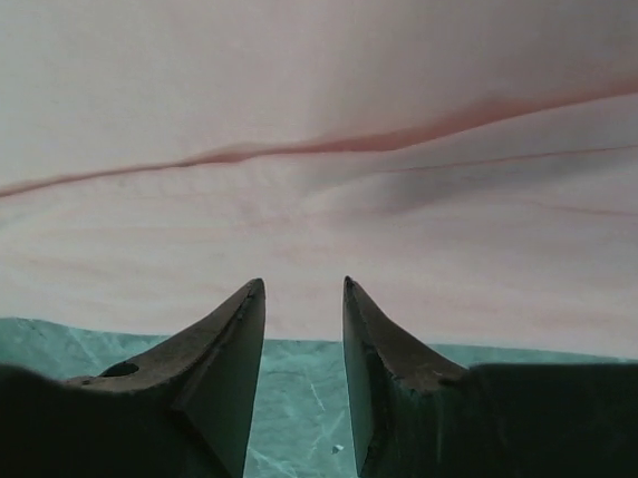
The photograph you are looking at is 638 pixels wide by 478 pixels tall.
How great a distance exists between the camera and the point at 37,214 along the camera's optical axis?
0.765ft

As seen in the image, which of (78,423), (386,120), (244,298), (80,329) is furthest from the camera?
(80,329)

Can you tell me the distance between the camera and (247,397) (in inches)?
4.67

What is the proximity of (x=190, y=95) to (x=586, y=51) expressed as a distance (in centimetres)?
12.7

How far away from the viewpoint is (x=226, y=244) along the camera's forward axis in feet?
0.68

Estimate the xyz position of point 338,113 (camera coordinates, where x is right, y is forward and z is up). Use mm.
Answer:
(7, 149, 43)

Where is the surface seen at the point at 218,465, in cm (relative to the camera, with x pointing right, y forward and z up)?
(-2.0, 8.6, -4.5)

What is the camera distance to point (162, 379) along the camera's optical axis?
2.68 inches

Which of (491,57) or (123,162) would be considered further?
(123,162)

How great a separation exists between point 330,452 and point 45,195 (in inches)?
10.14

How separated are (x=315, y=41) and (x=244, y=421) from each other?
0.370 ft

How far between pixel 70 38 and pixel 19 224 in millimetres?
133

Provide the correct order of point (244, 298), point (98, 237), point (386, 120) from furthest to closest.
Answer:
point (98, 237), point (386, 120), point (244, 298)

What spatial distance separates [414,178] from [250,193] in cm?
6.8

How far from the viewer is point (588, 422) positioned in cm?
3.1

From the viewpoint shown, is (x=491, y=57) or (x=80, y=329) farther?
(x=80, y=329)

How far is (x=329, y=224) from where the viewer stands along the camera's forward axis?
0.18 m

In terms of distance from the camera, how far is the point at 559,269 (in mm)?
165

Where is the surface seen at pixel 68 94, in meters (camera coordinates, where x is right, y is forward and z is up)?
(-0.101, 0.175, 0.059)

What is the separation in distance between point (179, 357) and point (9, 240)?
236mm

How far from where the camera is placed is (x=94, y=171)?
200 millimetres

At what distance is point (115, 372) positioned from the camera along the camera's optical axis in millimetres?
73

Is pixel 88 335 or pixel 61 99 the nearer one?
pixel 61 99
